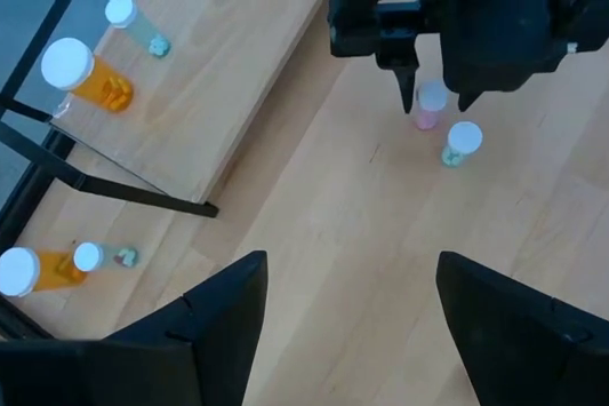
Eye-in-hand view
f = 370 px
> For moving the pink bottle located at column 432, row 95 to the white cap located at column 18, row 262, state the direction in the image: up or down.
Down.
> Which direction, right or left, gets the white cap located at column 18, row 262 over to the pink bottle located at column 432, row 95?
Right.
